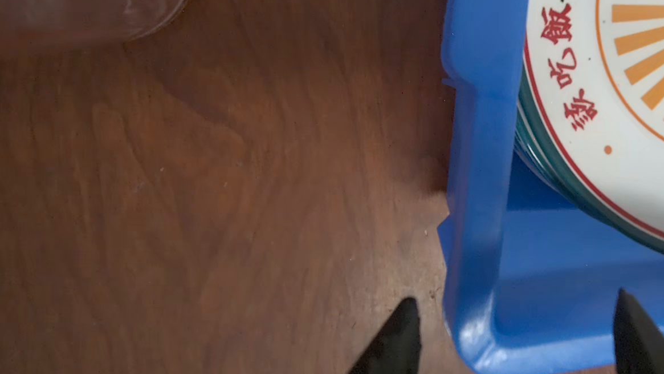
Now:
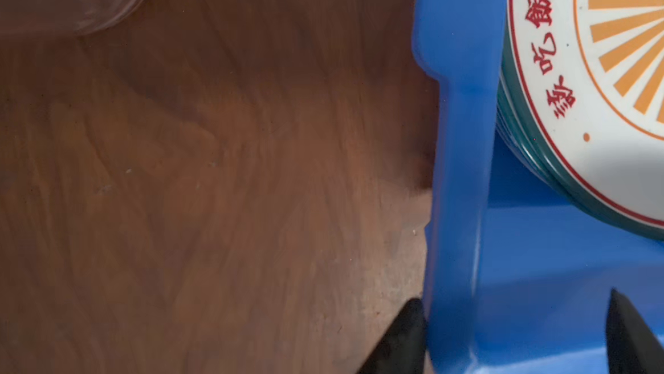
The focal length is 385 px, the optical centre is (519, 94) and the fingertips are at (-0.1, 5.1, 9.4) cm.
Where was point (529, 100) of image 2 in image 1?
[543, 113]
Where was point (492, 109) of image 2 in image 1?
[513, 116]
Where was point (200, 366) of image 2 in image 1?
[220, 358]
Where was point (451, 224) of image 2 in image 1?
[474, 219]
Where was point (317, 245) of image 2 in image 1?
[334, 244]
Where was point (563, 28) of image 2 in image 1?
[584, 43]
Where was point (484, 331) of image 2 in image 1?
[502, 317]
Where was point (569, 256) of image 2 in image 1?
[574, 255]
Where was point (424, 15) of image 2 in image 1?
[454, 22]
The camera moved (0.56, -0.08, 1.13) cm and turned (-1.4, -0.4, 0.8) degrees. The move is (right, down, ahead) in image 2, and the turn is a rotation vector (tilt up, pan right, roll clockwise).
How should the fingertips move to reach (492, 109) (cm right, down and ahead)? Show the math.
Same point in image 1: (513, 116)
Lens distortion: small
With the camera's turn undone = (513, 116) rotated by (1.4, 0.4, -0.8) degrees = (516, 107)
Shift in x = 516 - 492 = 24 px
Pixels from centre = 516 - 519 = -3 px
Depth = (focal length × move right - pixels from centre × move ahead) / shift = (385 × 0.56 - (-3) × 1.13) / 24 = (215.6 - (-3.39)) / 24 = 218.99 / 24 = 9.1 cm
Right of the camera = (x - centre x) × depth / focal length = (492 - 519) × 9.1 / 385 = -0.6 cm
Down from the camera = (y - centre y) × depth / focal length = (109 - 94) × 9.1 / 385 = 0.4 cm
From the fingertips = (right, down, depth) - fingertips = (-0.6, 0.4, 9.1) - (-0.1, 5.1, 9.4) = (-0.5, -4.7, -0.3) cm
If I closed now, would that point be between the fingertips? no
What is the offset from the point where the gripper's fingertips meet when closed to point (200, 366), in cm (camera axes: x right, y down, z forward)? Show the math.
Same point in image 1: (220, 358)
Lens distortion: small
With the camera's turn undone = (220, 358) rotated by (1.4, 0.4, -0.8) degrees = (233, 347)
Shift in x = 233 - 200 = 33 px
Pixels from centre = 233 - 519 = -286 px
Depth = (focal length × move right - pixels from centre × move ahead) / shift = (385 × 0.56 - (-286) × 1.13) / 33 = (215.6 - (-323.18)) / 33 = 538.78 / 33 = 16.3 cm
Right of the camera ≈ -13.6 cm
Down from the camera ≈ 10.8 cm
From the fingertips = (right, down, depth) - fingertips = (-13.6, 10.8, 16.3) - (-0.1, 5.1, 9.4) = (-13.5, 5.7, 6.9) cm
If I closed now, would that point be between the fingertips? no
